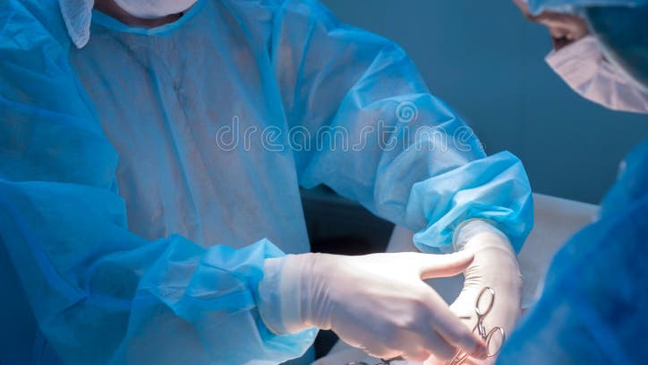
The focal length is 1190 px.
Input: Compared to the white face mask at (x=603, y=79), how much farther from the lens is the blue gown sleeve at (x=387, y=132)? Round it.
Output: 0.4 m.
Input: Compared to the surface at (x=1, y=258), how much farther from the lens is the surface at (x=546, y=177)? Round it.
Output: 0.7 m.
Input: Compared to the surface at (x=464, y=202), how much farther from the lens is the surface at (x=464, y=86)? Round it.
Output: 0.6 m.
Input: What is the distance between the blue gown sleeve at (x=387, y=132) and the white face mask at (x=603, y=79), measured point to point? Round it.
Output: 0.5 m.
